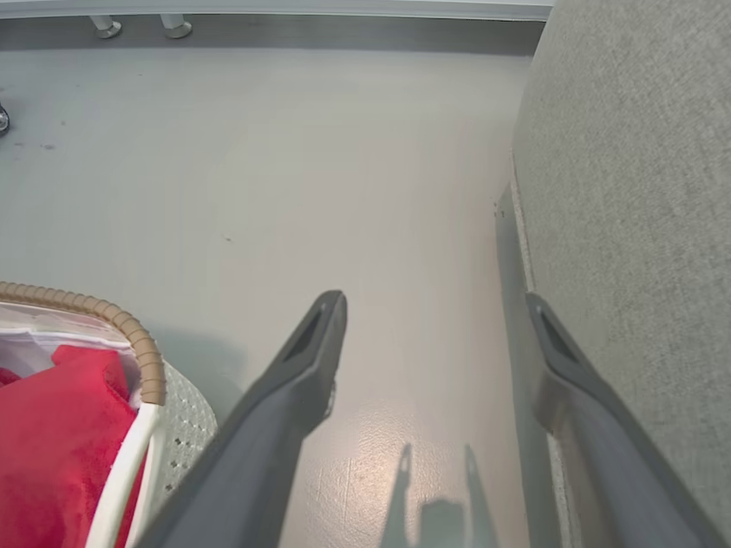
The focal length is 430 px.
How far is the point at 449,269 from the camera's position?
419 millimetres

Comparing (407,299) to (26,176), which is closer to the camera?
(407,299)

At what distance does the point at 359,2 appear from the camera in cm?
51.2

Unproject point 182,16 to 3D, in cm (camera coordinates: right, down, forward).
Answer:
(-24.8, -35.3, 59.8)

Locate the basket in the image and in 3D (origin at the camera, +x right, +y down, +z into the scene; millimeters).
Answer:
(120, 322), at (-135, 27, 253)

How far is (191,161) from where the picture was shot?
0.51 meters

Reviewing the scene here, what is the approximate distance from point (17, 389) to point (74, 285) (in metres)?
0.21

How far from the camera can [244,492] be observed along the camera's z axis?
6.4 cm

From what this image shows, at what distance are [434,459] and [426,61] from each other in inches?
19.35

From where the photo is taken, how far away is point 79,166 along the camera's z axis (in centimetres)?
51.9

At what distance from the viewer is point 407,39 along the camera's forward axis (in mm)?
586

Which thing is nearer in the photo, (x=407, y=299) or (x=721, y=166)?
(x=721, y=166)

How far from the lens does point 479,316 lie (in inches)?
15.52

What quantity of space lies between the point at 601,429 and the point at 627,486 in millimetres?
10

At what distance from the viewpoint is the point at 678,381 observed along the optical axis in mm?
124

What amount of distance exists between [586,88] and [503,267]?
24.1cm

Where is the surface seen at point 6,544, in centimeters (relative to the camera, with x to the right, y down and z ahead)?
(-18.4, 13.9, 23.1)

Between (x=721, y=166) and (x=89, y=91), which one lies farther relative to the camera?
(x=89, y=91)
